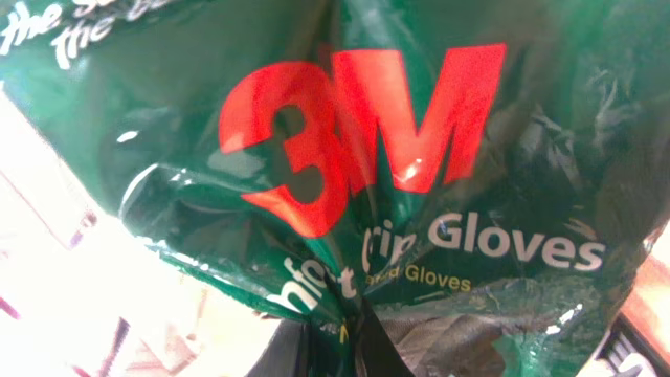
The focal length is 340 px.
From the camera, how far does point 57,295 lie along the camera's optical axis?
2202mm

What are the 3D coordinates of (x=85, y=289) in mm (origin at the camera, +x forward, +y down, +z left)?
(2252, 684, 1651)

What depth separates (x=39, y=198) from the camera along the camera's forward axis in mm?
2000

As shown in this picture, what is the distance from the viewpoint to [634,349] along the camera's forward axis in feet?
1.199

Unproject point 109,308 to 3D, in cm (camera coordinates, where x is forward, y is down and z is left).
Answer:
(234.2, 84.2, 154.9)

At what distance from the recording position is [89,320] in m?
2.276

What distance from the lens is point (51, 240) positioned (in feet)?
6.796

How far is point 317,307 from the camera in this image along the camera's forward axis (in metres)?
0.074

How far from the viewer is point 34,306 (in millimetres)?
2147

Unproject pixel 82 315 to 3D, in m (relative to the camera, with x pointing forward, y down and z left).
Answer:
(2.262, 0.864, 1.681)

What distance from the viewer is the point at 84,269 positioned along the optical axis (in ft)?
7.264

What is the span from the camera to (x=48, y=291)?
218.4cm
